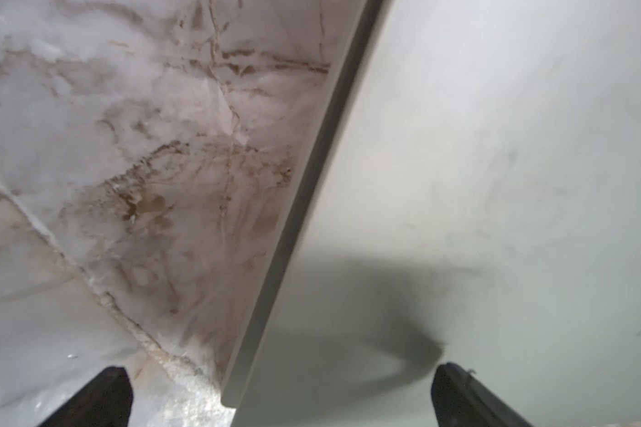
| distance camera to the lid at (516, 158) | 6.5 centimeters. |
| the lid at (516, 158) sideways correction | Right: 4.9 centimeters. |
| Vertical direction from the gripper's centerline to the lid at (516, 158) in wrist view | Up. |
